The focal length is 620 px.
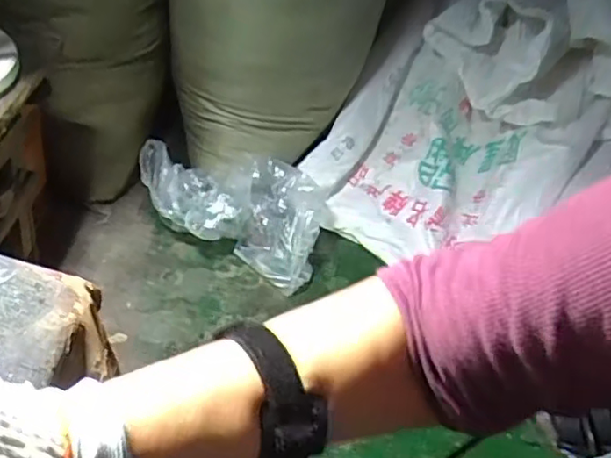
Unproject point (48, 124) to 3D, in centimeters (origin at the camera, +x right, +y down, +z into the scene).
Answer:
(-60.9, -25.0, 139.8)

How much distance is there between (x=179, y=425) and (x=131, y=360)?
940 mm

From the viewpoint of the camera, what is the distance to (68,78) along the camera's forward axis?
1.38 m

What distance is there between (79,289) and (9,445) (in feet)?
1.14

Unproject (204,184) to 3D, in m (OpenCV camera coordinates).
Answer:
(-0.239, -0.105, 1.446)

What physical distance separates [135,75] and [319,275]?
2.170 feet

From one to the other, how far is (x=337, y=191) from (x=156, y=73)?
557 millimetres

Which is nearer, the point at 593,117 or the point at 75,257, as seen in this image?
the point at 75,257

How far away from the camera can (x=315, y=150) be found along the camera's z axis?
5.359ft

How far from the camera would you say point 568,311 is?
275mm

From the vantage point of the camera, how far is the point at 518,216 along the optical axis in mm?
1415

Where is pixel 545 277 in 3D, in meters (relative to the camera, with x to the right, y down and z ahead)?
(0.102, 0.021, 0.283)

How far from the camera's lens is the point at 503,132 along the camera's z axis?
1.57m

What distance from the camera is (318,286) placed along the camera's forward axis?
55.08 inches

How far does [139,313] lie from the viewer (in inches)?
49.54

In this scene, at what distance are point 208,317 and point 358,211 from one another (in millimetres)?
488

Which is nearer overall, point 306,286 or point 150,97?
point 306,286

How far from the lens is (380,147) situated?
1650 mm

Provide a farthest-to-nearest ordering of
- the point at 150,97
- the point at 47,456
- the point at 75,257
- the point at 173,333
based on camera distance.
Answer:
the point at 150,97
the point at 75,257
the point at 173,333
the point at 47,456

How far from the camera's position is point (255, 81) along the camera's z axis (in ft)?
4.56

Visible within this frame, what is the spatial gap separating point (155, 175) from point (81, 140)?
249mm

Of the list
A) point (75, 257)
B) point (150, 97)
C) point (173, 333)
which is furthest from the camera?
point (150, 97)
